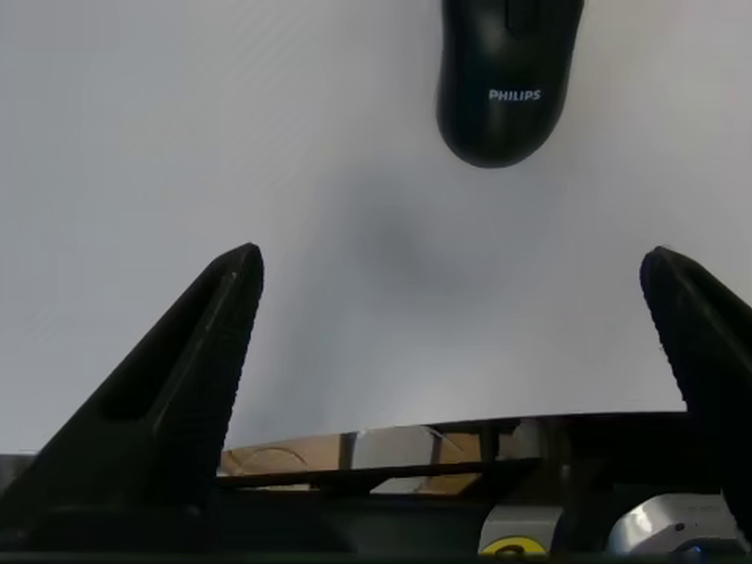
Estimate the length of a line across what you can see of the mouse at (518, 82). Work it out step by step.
True size ≈ 5.2 cm
Edge pixels: (440, 79), (566, 85)
Size in the image = sqrt((566 - 440)^2 + (85 - 79)^2) = 126 px
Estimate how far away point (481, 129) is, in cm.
21.3
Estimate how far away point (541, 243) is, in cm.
26.5
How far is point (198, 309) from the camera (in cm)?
9.5
